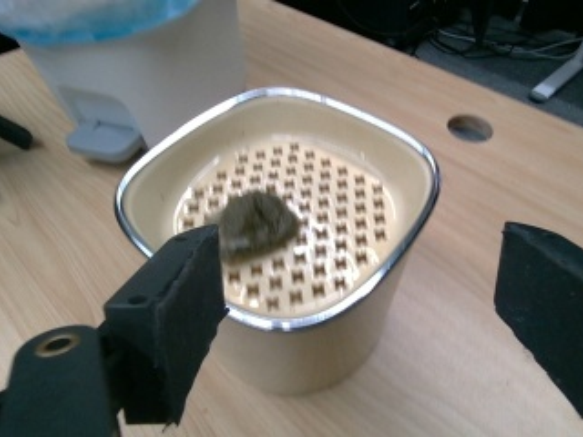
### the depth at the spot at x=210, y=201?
Looks like 0.232 m.

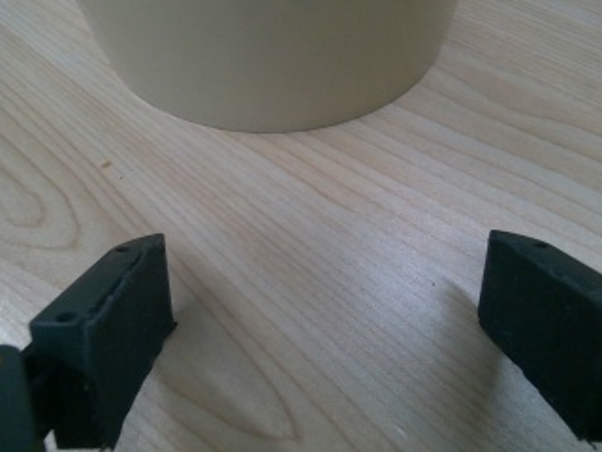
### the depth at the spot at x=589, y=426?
Looks like 0.062 m.

